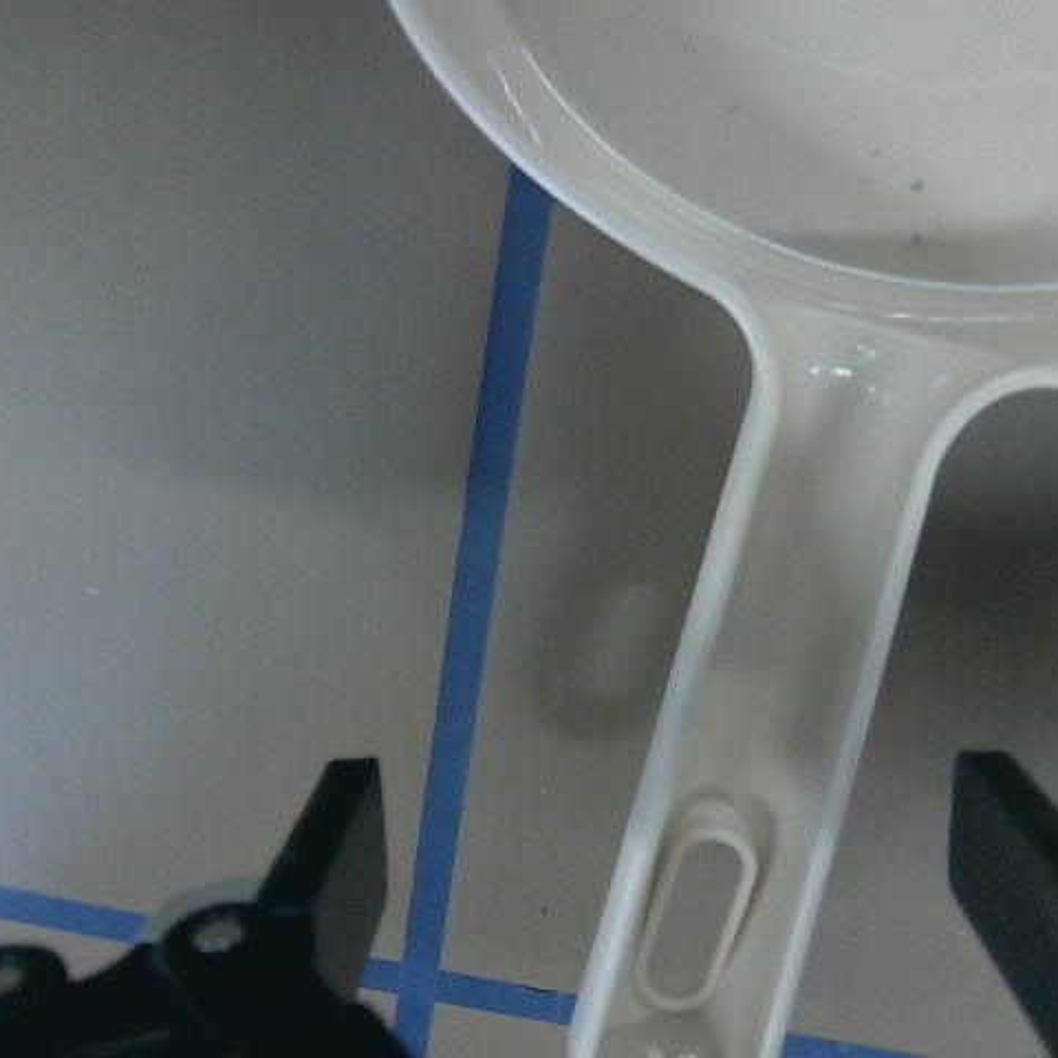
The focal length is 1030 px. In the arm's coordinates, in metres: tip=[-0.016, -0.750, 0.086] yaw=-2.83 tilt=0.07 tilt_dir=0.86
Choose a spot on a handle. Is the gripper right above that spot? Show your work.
Handle: pixel (856, 408)
Going straight down, the gripper lands at: (668, 734)
Offset right in the picture: about 0.034 m
Offset up in the picture: about 0.050 m
Picture right, in the arm's axes = (cos(yaw), sin(yaw)) = (cos(-2.83), sin(-2.83)) = (-0.952, -0.307)
Picture up, in the arm's axes = (-sin(yaw), cos(yaw)) = (0.307, -0.952)
Move = offset right * picture right + offset up * picture up = 0.034 * (-0.952, -0.307) + 0.050 * (0.307, -0.952) = (-0.017, -0.058) m
Target = tip + move = (-0.016, -0.750) + (-0.017, -0.058) = (-0.033, -0.808) m
Length of the move = sqrt((-0.017)^2 + (-0.058)^2) = 0.060 m
Lined up (within 0.02 m)? 0.060 >= 0.02, so no
